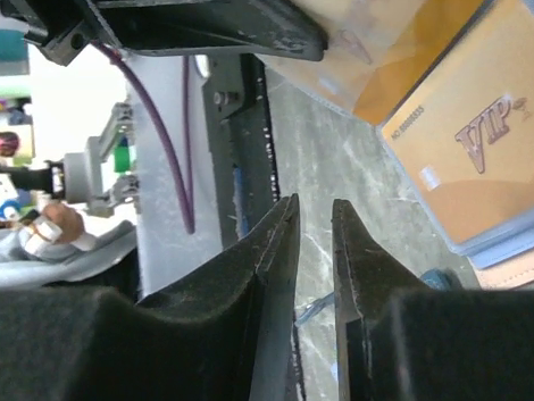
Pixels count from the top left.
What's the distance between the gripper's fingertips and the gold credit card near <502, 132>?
6.3 cm from the fingertips.
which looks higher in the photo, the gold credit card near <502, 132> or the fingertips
In the photo, the gold credit card near <502, 132> appears higher than the fingertips.
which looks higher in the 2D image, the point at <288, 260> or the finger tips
In the 2D image, the finger tips appear higher than the point at <288, 260>.
